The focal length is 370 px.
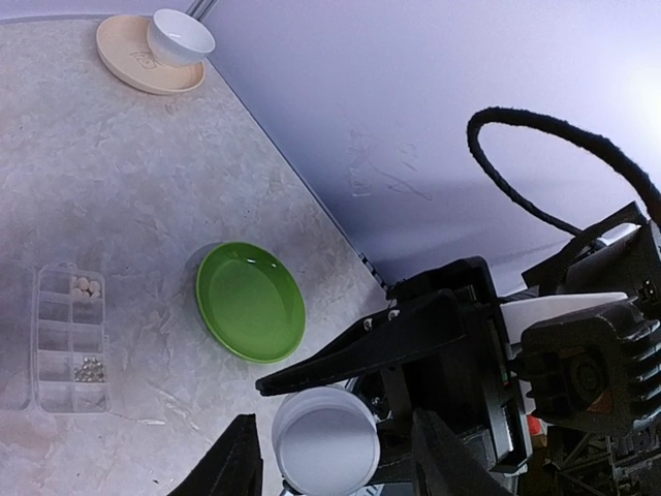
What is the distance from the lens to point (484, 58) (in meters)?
0.51

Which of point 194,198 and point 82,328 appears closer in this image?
point 82,328

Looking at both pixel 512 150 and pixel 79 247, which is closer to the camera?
pixel 79 247

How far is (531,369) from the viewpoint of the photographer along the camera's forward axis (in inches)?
4.05

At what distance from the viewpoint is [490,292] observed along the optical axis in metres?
0.15

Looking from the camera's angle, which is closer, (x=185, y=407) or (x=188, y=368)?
(x=185, y=407)

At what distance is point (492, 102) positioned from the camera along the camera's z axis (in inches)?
21.17

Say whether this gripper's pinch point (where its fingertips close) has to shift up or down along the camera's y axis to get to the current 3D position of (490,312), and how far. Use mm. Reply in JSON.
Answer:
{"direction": "up", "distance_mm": 24}

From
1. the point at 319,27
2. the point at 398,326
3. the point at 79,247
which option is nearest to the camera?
the point at 398,326

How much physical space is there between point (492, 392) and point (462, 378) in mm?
14

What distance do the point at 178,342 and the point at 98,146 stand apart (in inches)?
9.82

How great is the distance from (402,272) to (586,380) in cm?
66.3

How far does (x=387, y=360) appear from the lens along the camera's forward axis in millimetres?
126

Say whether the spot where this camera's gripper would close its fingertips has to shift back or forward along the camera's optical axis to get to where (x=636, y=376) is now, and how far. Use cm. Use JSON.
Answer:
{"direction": "back", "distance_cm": 3.3}

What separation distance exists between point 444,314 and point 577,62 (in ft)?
1.90

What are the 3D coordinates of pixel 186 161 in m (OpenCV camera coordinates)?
(-0.196, -0.117, 0.459)

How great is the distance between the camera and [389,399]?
0.572 ft

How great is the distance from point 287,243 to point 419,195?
0.28m

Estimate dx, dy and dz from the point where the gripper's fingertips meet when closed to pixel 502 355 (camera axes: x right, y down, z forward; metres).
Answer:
(0.070, -0.006, 0.042)

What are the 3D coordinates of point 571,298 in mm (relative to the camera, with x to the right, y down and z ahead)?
(88, 18, 113)

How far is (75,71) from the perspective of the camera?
37.0 cm

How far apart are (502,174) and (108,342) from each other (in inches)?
24.29

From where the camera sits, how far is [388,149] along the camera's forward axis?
2.124 feet

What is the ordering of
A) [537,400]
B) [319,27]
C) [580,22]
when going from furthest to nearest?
[319,27], [580,22], [537,400]

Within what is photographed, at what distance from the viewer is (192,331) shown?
353mm

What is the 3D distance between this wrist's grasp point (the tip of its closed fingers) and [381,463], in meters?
0.04

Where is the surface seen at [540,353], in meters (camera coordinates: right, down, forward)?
(0.065, 0.033, 0.098)
